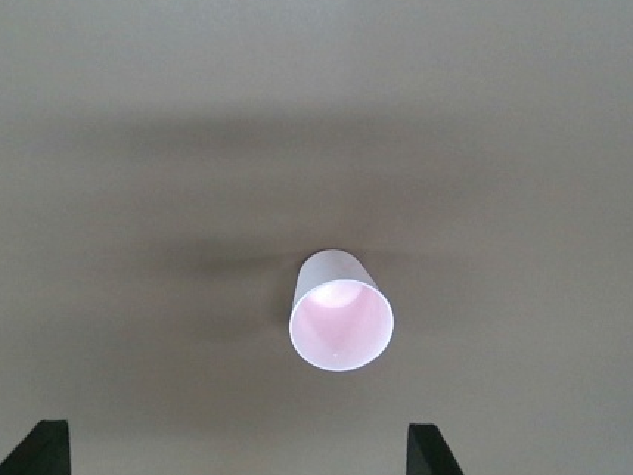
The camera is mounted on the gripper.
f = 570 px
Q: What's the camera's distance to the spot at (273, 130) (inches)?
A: 17.5 in
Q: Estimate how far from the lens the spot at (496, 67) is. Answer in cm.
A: 44.7 cm
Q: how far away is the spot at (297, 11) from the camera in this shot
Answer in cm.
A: 41.6 cm
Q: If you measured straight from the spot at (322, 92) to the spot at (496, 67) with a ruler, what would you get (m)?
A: 0.136 m
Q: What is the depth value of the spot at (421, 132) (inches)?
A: 18.0 in
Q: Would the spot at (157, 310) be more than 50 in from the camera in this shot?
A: no
